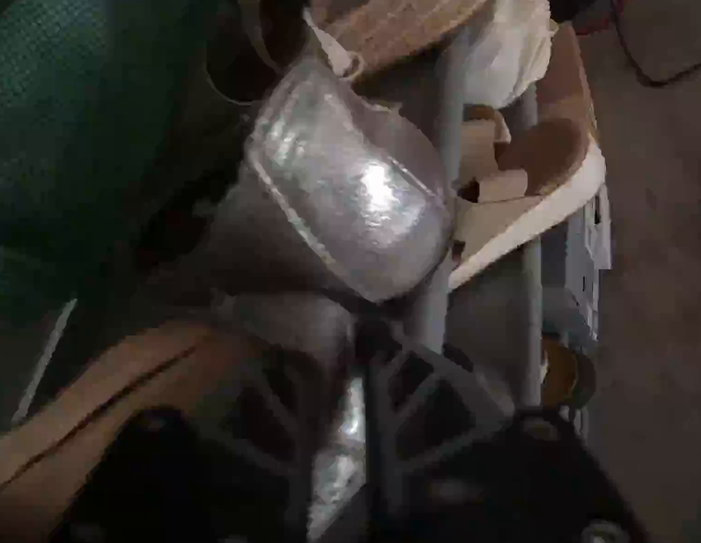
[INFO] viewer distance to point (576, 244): 388 millimeters
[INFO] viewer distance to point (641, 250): 791 millimeters
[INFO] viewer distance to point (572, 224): 383 millimeters
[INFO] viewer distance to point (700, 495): 582 millimeters
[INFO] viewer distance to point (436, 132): 192 millimeters
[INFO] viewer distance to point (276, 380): 98 millimeters
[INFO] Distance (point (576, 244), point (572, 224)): 19 millimeters
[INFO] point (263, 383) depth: 95 millimeters
